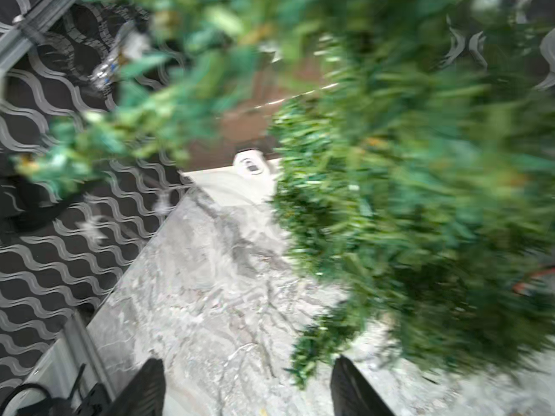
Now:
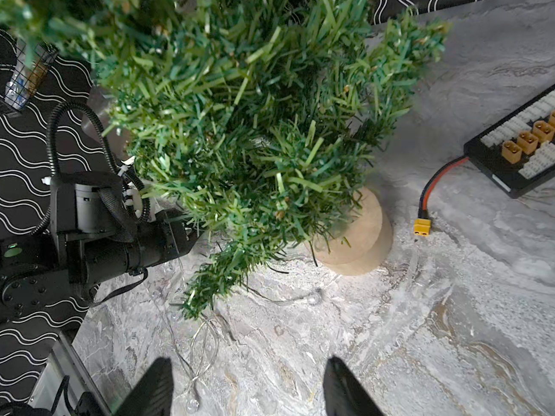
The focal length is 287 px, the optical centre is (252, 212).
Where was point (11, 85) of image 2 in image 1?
[104, 68]
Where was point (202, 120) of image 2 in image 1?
moved
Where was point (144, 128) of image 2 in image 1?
moved
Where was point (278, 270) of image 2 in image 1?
hidden
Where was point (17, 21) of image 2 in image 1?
moved
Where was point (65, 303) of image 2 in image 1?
[86, 283]
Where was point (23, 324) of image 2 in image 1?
[41, 296]
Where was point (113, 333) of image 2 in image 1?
[136, 329]
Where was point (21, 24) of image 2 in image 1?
moved
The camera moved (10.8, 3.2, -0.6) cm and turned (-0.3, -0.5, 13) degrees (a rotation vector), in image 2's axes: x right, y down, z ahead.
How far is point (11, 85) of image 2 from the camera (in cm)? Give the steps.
Same point in image 1: (104, 68)
Lens distortion: small, but non-square pixels can throw off triangulation
Depth: about 42.7 cm
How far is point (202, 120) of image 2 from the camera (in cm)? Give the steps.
Same point in image 1: it moved, so can't triangulate
Depth: about 13.0 cm
